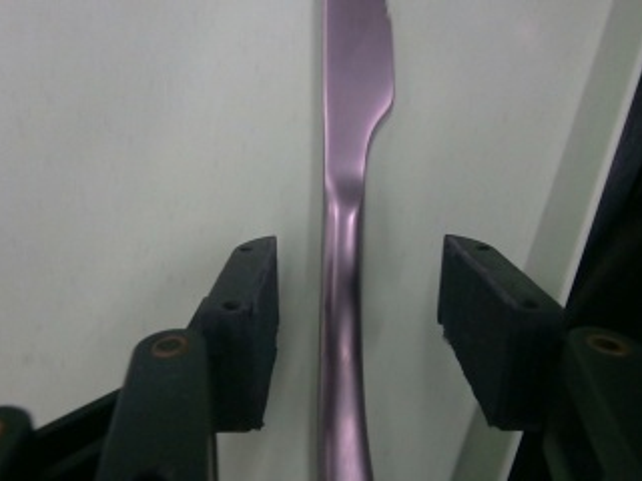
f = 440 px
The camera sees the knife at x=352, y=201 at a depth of 5 in.
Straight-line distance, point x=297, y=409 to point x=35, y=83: 4 in.
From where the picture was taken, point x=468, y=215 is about 5 in away.
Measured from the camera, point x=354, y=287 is 5 in away.
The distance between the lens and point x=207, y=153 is 5 in.
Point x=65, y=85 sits 5 in from the camera.
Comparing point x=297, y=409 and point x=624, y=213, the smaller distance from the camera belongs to point x=297, y=409.
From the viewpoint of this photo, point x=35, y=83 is 5 in away.
